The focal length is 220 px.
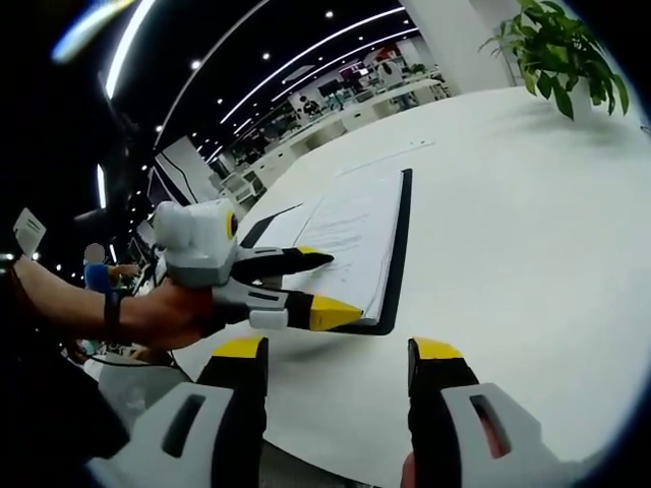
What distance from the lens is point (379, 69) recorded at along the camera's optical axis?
10.183 feet

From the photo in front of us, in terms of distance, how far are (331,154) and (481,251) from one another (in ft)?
2.520

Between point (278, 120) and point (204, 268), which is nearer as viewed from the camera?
point (204, 268)

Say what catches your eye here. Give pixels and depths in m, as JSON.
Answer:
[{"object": "folder", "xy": [402, 244], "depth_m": 0.251}]

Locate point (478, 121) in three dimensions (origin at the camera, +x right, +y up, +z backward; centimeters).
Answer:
(38.0, 33.5, -39.5)

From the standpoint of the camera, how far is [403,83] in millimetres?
3221

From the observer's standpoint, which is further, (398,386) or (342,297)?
(342,297)

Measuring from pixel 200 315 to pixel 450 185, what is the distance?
360 millimetres

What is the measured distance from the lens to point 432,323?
16.3 cm

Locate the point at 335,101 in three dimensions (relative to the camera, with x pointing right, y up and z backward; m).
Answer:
(0.031, 3.806, -4.592)

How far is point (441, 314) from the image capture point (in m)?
0.164

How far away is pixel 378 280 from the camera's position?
219 mm

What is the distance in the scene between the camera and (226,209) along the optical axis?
0.173 meters

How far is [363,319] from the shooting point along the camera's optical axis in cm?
19.6

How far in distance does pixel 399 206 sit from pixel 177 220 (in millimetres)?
279

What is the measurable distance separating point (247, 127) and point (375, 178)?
5.711 m

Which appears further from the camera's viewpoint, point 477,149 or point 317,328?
point 477,149

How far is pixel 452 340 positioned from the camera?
0.143 metres
